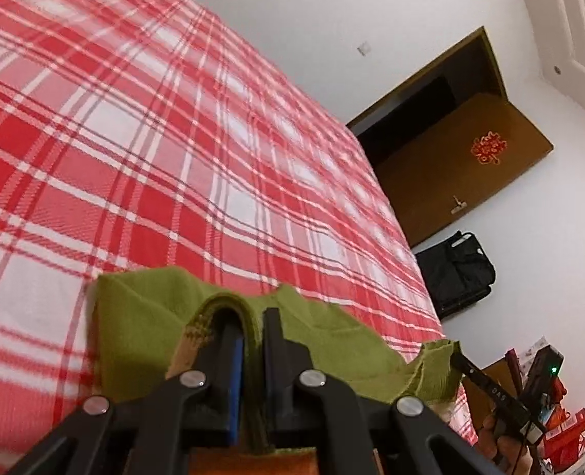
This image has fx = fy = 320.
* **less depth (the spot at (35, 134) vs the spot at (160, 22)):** spot at (35, 134)
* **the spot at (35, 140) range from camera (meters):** 0.152
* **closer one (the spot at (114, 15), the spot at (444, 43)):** spot at (114, 15)
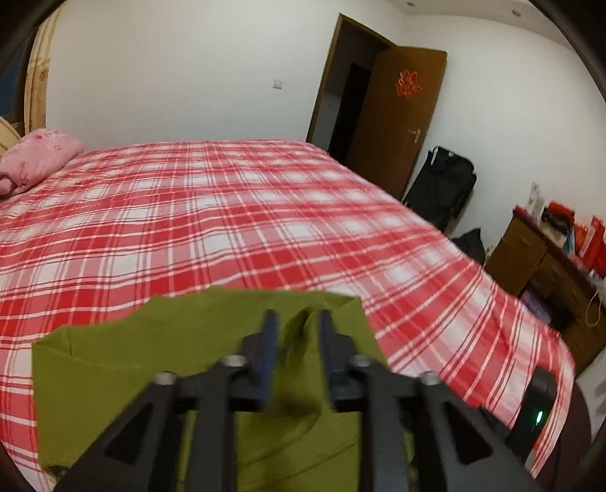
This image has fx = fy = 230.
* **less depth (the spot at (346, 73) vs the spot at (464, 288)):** spot at (464, 288)
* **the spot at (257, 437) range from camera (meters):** 0.160
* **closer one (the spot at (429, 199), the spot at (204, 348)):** spot at (204, 348)
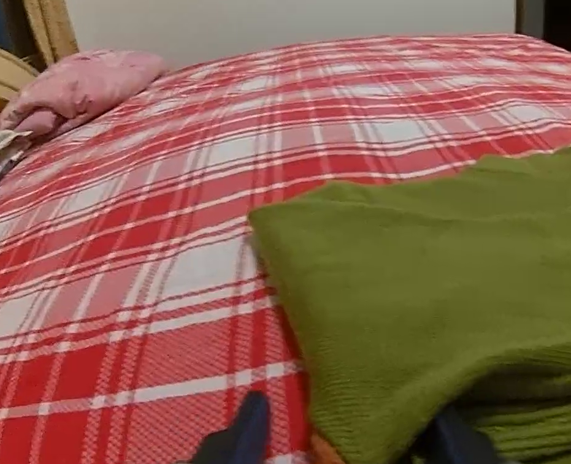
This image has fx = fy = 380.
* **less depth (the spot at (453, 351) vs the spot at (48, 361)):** spot at (453, 351)
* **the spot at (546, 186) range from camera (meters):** 0.221
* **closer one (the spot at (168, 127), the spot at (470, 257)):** spot at (470, 257)
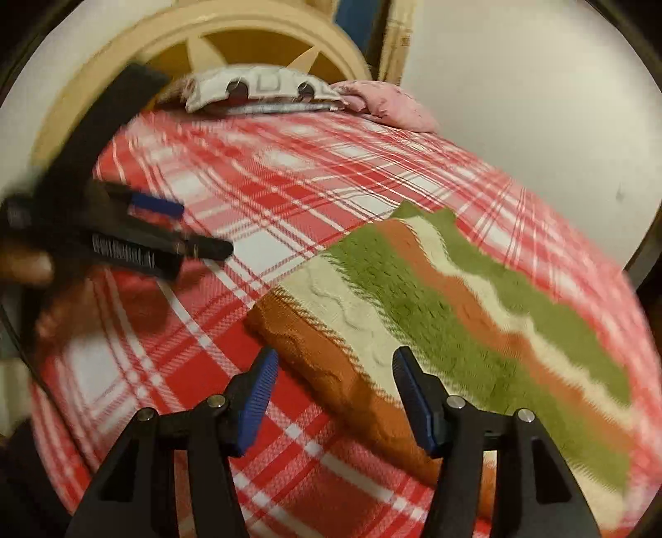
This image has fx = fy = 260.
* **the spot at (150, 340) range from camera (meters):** 0.131
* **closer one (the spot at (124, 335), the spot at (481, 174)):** spot at (124, 335)
